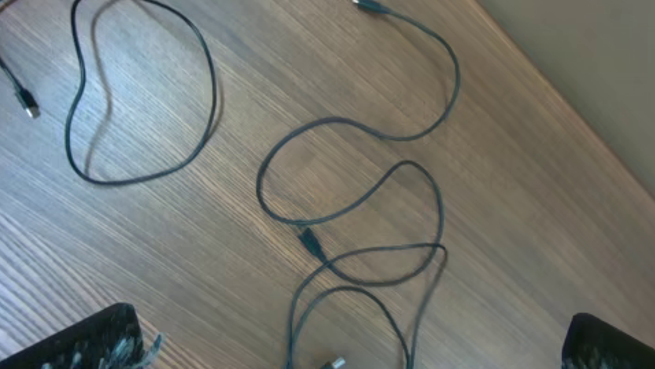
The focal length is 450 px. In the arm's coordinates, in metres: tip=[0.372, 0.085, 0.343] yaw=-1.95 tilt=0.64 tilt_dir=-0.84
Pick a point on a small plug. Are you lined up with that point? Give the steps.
Small plug: at (23, 96)
Going straight down, the gripper lands at: (241, 246)
Offset right in the picture ≈ -0.191 m
Offset up in the picture ≈ 0.132 m
Picture right, in the arm's axes = (cos(yaw), sin(yaw)) = (cos(-1.95), sin(-1.95)) = (-0.370, -0.929)
Picture up, in the arm's axes = (-sin(yaw), cos(yaw)) = (0.929, -0.370)
Move = offset right * picture right + offset up * picture up = -0.191 * (-0.370, -0.929) + 0.132 * (0.929, -0.370) = (0.193, 0.129) m
Goal = tip + move = (0.372, 0.085) + (0.193, 0.129) = (0.565, 0.214) m
Length of the move = sqrt(0.193^2 + 0.129^2) = 0.232 m
Lined up (within 0.02 m)? 0.232 >= 0.02, so no
